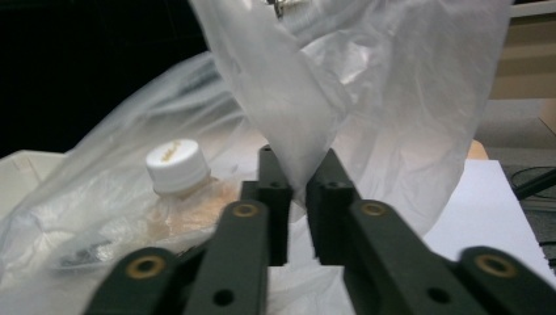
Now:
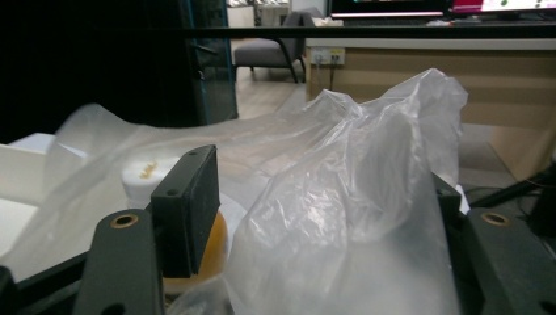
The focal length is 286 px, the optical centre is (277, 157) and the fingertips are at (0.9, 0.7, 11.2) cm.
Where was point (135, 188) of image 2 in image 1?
[159, 174]
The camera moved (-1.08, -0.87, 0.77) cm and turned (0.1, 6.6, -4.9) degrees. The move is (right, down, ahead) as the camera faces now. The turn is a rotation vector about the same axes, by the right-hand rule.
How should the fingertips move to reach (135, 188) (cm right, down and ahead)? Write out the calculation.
In image 1: (159, 174)
Lens distortion: small
With the camera's turn undone = (159, 174) rotated by (-0.1, -6.6, 4.9) degrees = (117, 163)
Parallax in y = 163 − 188 = -25 px
Pixels from centre = 163 − 157 = 6 px
Depth = (focal length × move down − pixels from centre × move ahead) ÷ parallax = (286 × (-0.87) − 6 × 0.77) ÷ (-25) = (-248.82 − 4.62) ÷ (-25) = -253.44 ÷ (-25) = 10.1 cm
Right of the camera = (x − centre x) × depth ÷ focal length = (135 − 277) × 10.1 ÷ 286 = -5.0 cm
Down from the camera = (y − centre y) × depth ÷ focal length = (188 − 157) × 10.1 ÷ 286 = 1.1 cm
From the fingertips = (right, down, depth) − fingertips = (-5.0, 1.1, 10.1) − (0.9, 0.7, 11.2) = (-5.9, 0.4, -1.1) cm
Between the fingers? no
